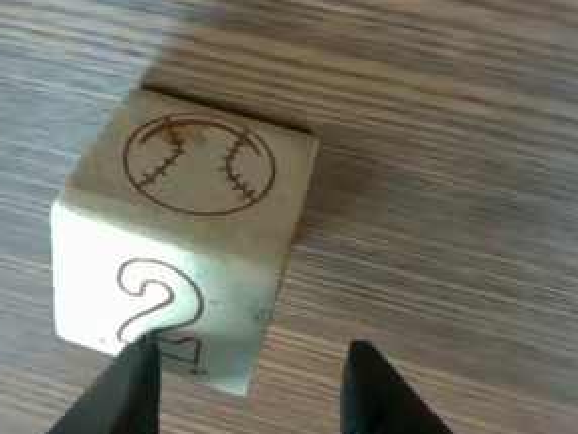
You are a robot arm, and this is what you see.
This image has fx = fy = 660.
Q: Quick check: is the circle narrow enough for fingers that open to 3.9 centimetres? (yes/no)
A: yes
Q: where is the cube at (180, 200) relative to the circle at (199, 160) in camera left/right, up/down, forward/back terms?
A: left: 0.2 centimetres, then down: 0.5 centimetres, then back: 0.5 centimetres
